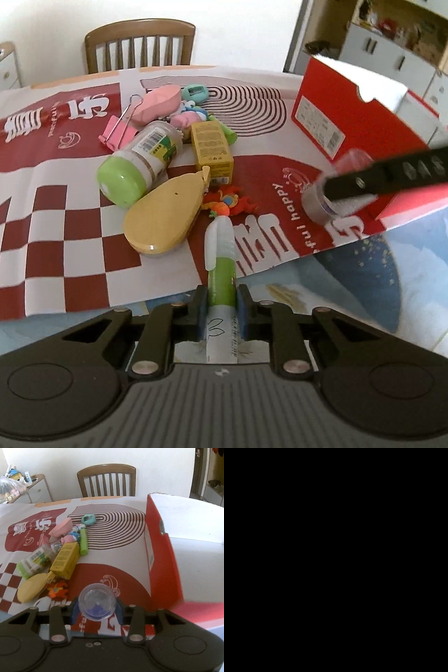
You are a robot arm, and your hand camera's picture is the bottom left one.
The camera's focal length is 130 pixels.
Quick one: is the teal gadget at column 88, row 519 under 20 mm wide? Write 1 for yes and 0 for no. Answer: 0
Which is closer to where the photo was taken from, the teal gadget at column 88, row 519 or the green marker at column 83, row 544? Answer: the green marker
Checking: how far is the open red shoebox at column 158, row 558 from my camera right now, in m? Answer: 0.17 m
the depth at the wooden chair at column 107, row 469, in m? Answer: 0.80 m
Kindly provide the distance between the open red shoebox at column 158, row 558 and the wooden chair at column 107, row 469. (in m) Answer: 0.97 m
